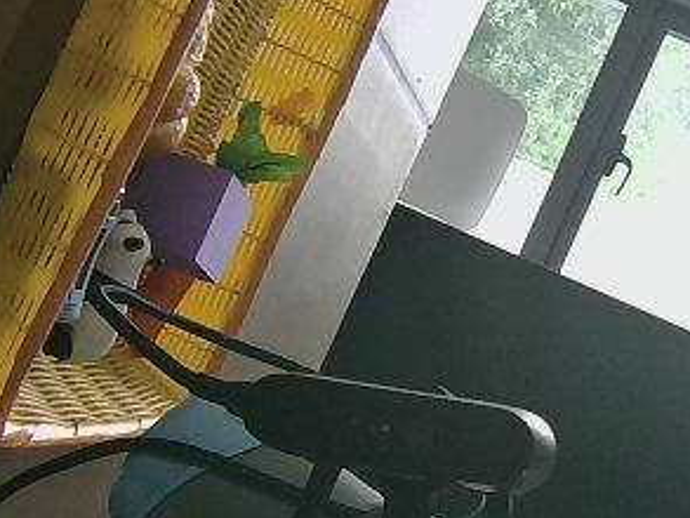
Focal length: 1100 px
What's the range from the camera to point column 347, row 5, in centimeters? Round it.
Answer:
It's roughly 83 centimeters from the lens.
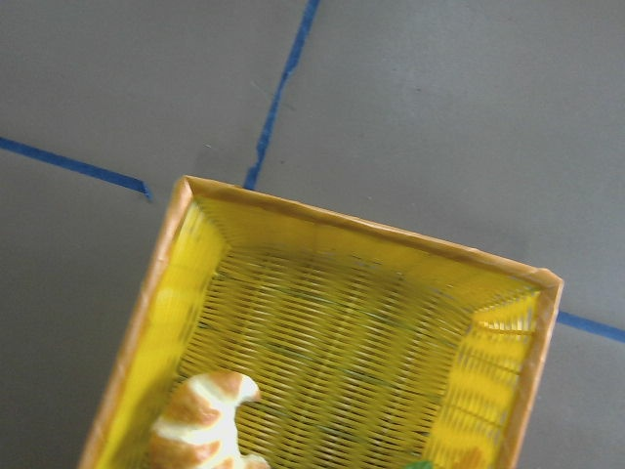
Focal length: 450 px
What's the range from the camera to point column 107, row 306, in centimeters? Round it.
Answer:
It's roughly 39 centimeters from the lens.
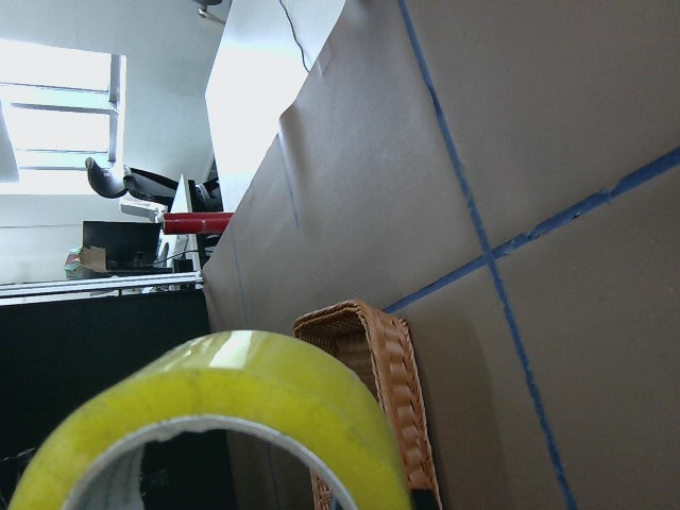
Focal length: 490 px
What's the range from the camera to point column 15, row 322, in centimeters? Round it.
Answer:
It's roughly 132 centimeters from the lens.
